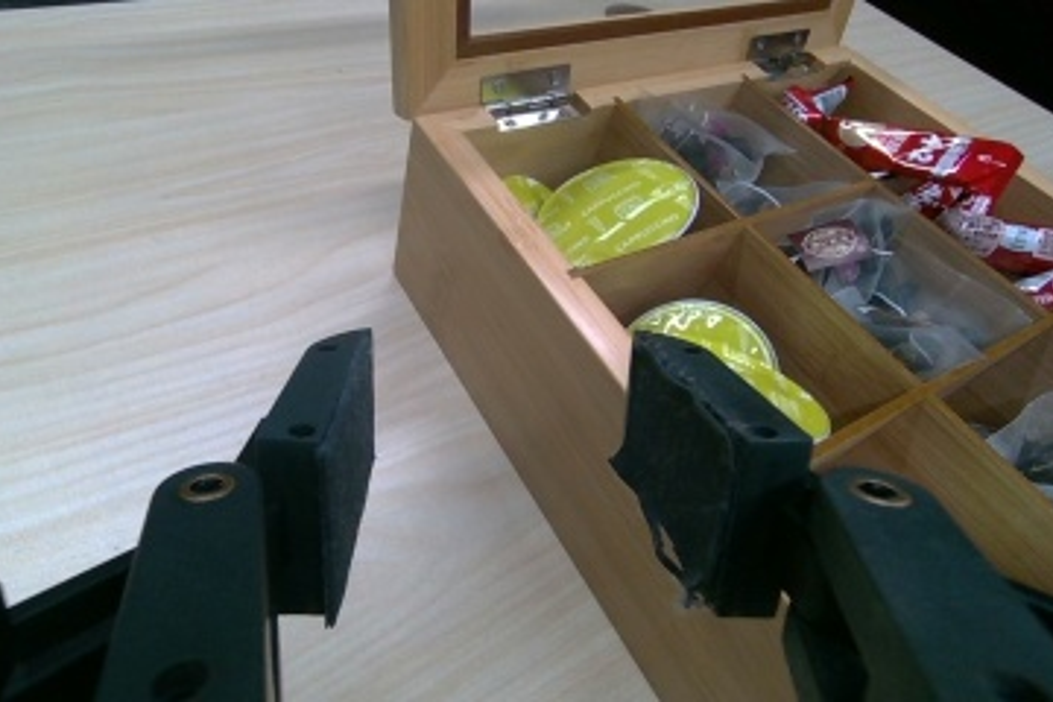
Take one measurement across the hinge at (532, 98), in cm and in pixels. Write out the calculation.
Actual span ~ 1.9 cm
Edges: (528, 73), (537, 124)
Apparent span = sqrt((537 - 528)**2 + (124 - 73)**2) = 52 px
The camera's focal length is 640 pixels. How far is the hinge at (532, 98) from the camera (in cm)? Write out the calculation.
Distance from the camera = focal length * actual span / apparent span = 640 * 1.9 / 52 = 23.4 cm
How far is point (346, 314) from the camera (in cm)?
25.0
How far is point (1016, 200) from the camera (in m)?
0.248
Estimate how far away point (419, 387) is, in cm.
23.4
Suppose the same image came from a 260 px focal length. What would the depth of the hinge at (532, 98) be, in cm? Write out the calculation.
Distance from the camera = focal length * actual span / apparent span = 260 * 1.9 / 52 = 9.5 cm
